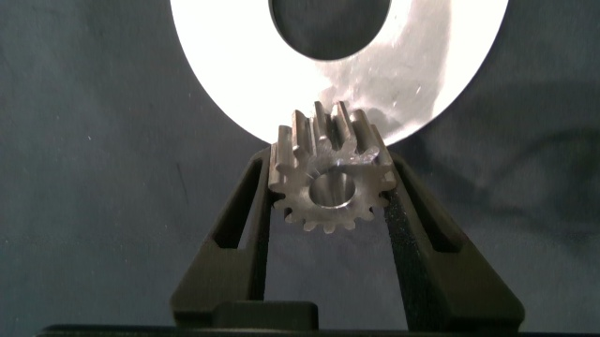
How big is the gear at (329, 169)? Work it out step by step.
Physical span ≈ 4.6 cm
Edge pixels: (317, 102), (340, 224)
Span in pixels = √((340 − 317)² + (224 − 102)²) = 124 px
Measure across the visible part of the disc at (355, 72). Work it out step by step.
Physical span ≈ 12.8 cm
Edge pixels: (194, 72), (474, 72)
Span in pixels = 474 − 194 = 280 px
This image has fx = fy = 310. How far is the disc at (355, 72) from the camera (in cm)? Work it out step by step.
Depth = focal length × physical span ÷ span in pixels = 310 × 12.8 ÷ 280 = 14.2 cm
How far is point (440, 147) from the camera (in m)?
0.15
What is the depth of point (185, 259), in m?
0.19
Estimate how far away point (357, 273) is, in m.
0.18
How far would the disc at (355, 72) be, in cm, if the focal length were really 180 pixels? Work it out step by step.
Depth = focal length × physical span ÷ span in pixels = 180 × 12.8 ÷ 280 = 8.2 cm
